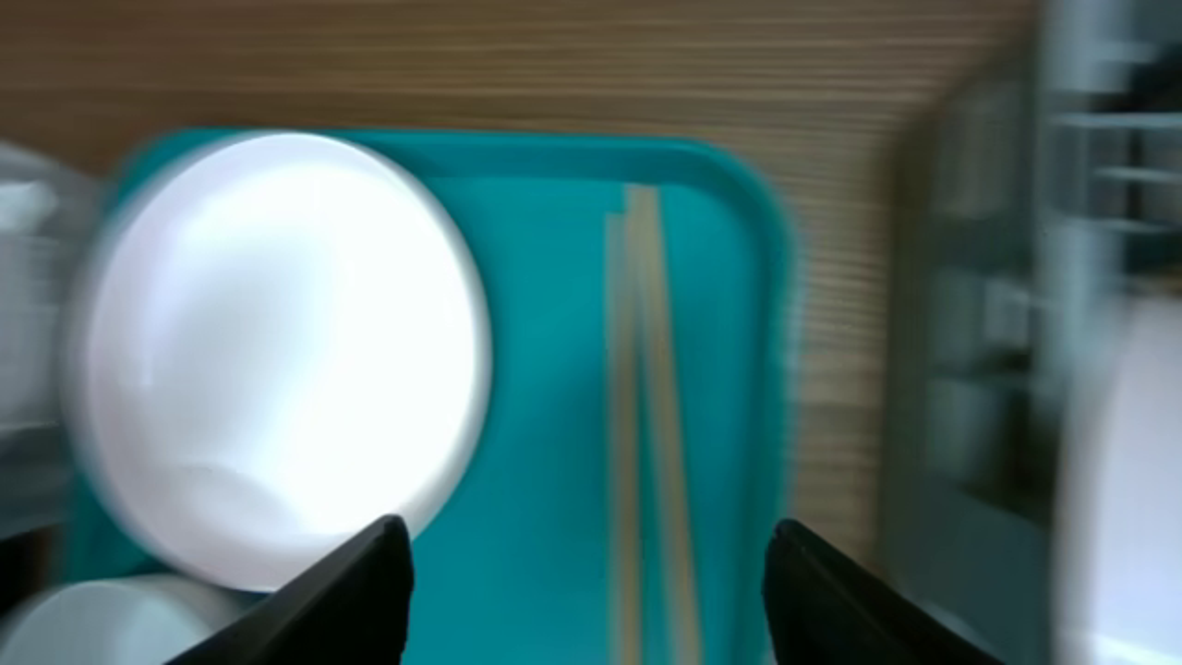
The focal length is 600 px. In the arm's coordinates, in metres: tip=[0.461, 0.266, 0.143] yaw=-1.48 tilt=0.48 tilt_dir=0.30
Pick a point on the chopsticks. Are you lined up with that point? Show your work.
Chopsticks: at (662, 407)
Spot straight below the gripper: (626, 433)
Gap right in the image ≈ 0.014 m
Gap up in the image ≈ 0.011 m
Image right, in the arm's axes = (cos(yaw), sin(yaw)) = (cos(-1.48), sin(-1.48)) = (0.091, -0.996)
Image up, in the arm's axes = (-sin(yaw), cos(yaw)) = (0.996, 0.091)
Move = gap right × image right + gap up × image up = 0.014 × (0.091, -0.996) + 0.011 × (0.996, 0.091) = (0.012, -0.013) m
New position = tip + move = (0.461, 0.266) + (0.012, -0.013) = (0.473, 0.253) m
Distance to move = √(0.012² + (-0.013)²) = 0.018 m
Lined up (within 0.02 m)? 0.018 < 0.02, so yes
